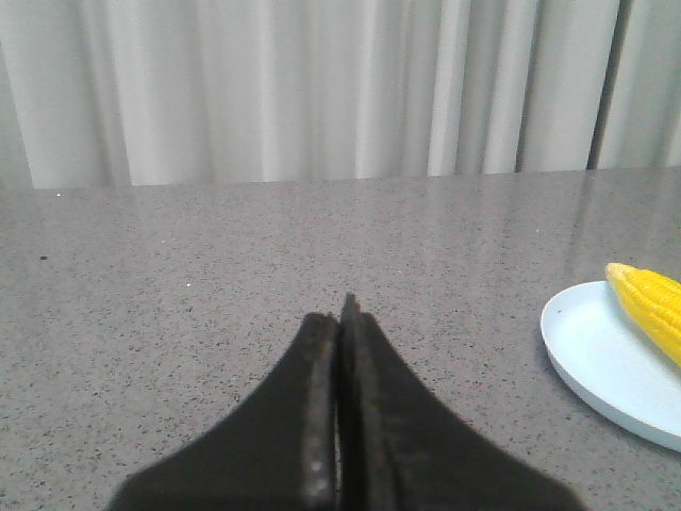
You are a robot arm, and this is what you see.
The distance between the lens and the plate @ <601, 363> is 378 millimeters.
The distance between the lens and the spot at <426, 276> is 499 millimeters.
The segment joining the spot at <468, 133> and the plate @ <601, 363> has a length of 463 millimeters.
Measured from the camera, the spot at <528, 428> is 327 millimeters away.
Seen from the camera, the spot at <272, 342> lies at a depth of 405 millimeters.
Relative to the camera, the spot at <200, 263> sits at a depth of 521 millimeters.
